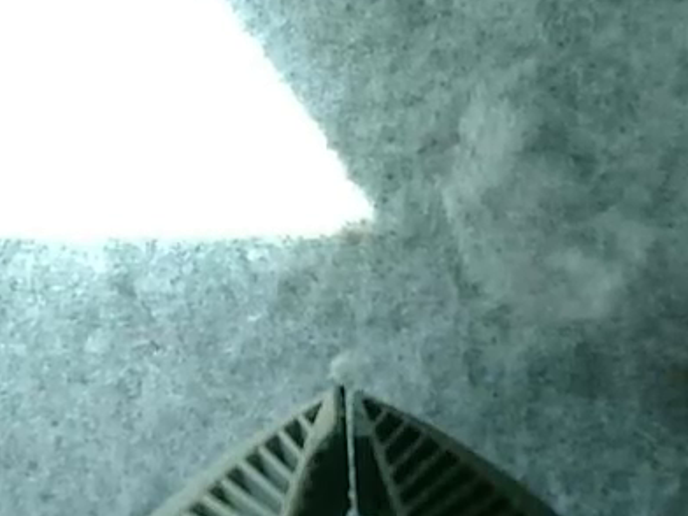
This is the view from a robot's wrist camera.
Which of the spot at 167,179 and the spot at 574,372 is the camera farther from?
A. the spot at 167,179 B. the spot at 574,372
A. the spot at 167,179
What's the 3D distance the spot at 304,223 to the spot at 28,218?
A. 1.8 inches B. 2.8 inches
B. 2.8 inches
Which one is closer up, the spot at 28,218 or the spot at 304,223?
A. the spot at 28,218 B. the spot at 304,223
B. the spot at 304,223
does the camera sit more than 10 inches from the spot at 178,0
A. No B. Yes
A. No
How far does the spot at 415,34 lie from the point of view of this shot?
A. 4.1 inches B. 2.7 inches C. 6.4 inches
C. 6.4 inches
